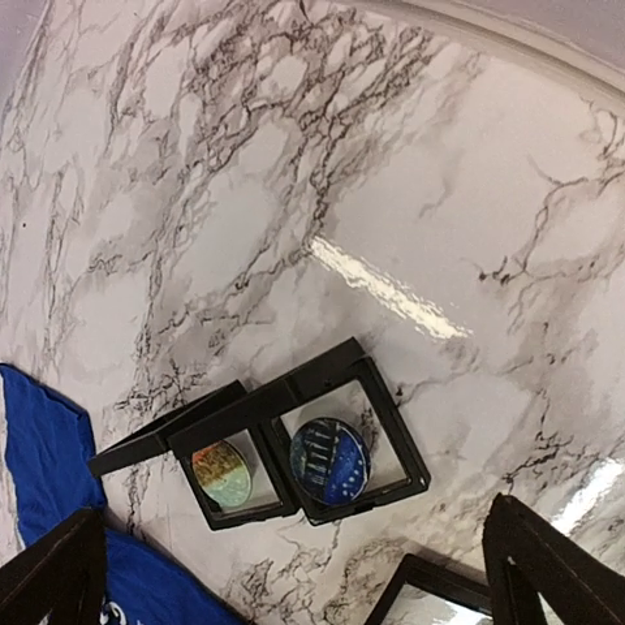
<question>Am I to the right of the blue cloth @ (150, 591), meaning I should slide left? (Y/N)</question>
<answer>Y</answer>
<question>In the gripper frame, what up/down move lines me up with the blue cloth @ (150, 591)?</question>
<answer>down by 25.4 centimeters</answer>
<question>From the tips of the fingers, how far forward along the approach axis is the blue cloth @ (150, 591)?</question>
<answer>11.3 centimeters</answer>
